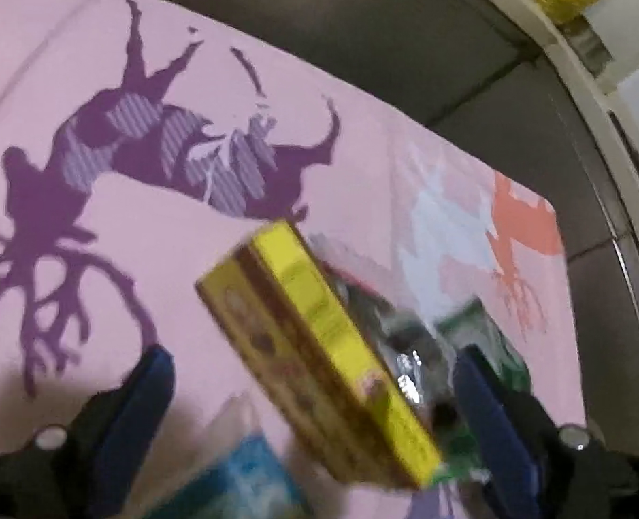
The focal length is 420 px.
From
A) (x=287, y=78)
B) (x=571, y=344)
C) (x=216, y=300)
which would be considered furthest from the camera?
(x=571, y=344)

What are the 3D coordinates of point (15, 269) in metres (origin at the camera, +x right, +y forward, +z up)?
(-0.122, 0.137, -0.005)

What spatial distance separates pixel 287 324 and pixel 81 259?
3.61 inches

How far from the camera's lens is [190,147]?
0.208 meters

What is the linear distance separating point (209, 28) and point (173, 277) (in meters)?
0.183

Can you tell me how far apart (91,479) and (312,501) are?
5.57 inches

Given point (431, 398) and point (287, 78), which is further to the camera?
point (287, 78)

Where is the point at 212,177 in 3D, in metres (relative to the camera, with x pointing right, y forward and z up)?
(-0.055, 0.209, 0.042)

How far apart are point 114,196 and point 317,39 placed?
1.558ft

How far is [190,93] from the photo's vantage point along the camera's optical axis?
220 millimetres

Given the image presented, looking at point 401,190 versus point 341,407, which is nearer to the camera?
point 341,407

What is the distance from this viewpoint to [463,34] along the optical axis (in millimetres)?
592

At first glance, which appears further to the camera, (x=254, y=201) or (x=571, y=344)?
(x=571, y=344)

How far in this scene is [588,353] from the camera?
598 mm

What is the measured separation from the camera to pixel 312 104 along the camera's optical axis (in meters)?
0.279

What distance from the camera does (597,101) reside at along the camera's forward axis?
1.863 ft

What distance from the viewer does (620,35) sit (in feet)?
2.670

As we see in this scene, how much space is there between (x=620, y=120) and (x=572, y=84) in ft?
1.822

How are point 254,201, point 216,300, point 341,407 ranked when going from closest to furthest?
point 341,407 < point 216,300 < point 254,201

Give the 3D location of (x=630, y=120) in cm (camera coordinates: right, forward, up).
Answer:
(90.1, 91.7, 39.3)

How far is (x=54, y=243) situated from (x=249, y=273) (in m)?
0.087

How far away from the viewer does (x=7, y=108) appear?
151 millimetres

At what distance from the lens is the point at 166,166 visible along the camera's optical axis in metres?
0.195
